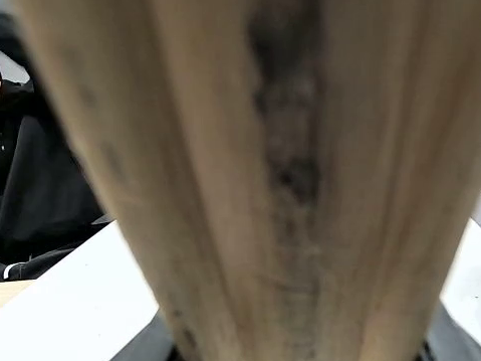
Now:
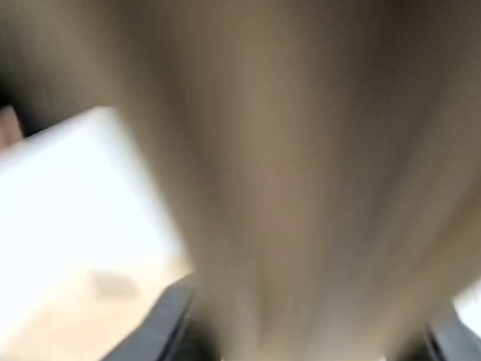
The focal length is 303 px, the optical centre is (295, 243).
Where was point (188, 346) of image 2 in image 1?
on the gripper
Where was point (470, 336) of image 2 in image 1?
on the gripper
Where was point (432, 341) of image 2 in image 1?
on the gripper
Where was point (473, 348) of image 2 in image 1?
on the gripper
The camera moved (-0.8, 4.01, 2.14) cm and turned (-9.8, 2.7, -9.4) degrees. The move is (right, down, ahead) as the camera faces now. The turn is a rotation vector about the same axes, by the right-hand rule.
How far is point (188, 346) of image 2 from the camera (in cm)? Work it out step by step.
Same point in image 1: it moves with the camera, so can't triangulate
Depth ≈ 6.3 cm
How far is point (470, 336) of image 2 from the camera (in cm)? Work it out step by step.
Same point in image 1: it moves with the camera, so can't triangulate
Depth ≈ 6.5 cm
